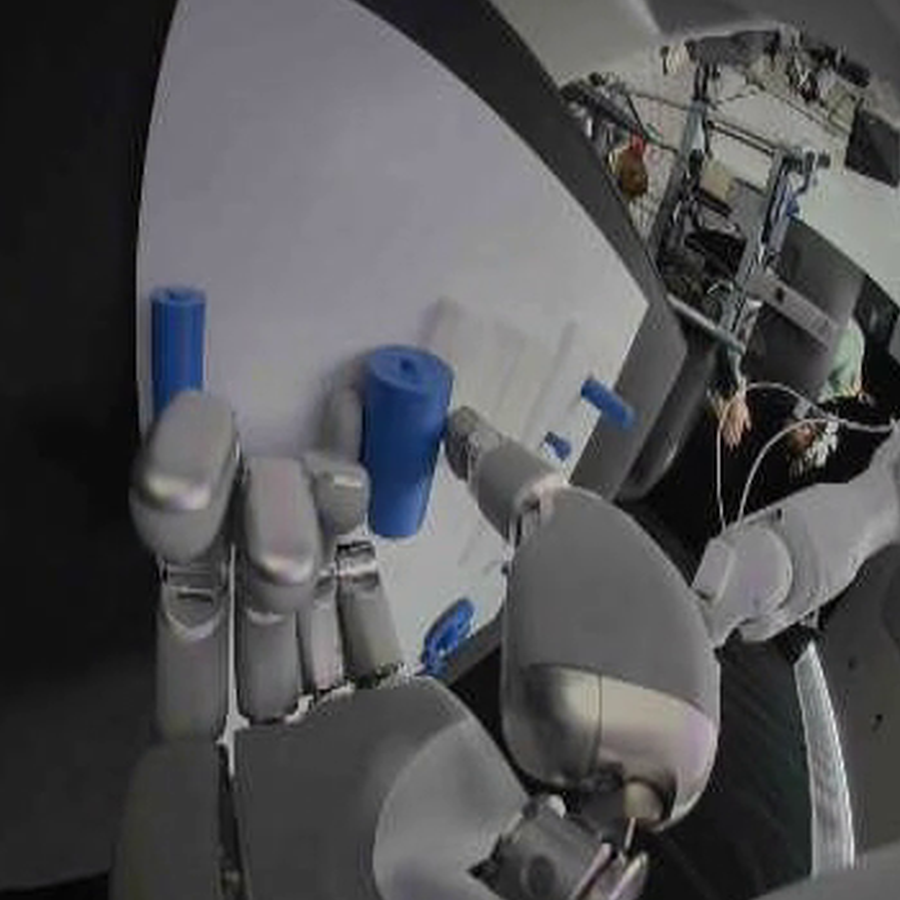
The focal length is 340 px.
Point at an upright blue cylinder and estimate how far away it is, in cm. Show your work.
Pixel: (405, 435)
Edge pixels: (364, 438), (441, 447)
Size in pixels = sqrt((441 - 364)**2 + (447 - 438)**2) = 78 px
Actual size ~ 3.0 cm
Depth = focal length * actual size / size in pixels = 340 * 3.0 / 78 = 13.1 cm
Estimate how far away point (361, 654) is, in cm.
10.7
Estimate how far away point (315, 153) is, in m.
0.08
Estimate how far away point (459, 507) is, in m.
0.23
